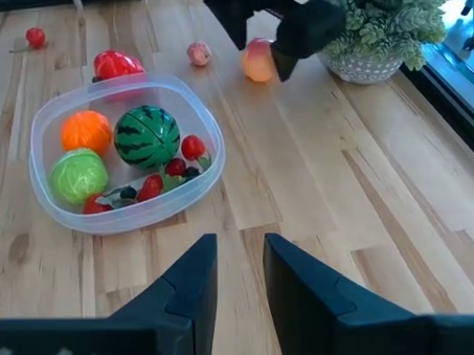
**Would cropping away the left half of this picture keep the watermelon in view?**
no

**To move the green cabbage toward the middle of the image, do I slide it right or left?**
right

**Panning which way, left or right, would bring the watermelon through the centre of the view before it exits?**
left

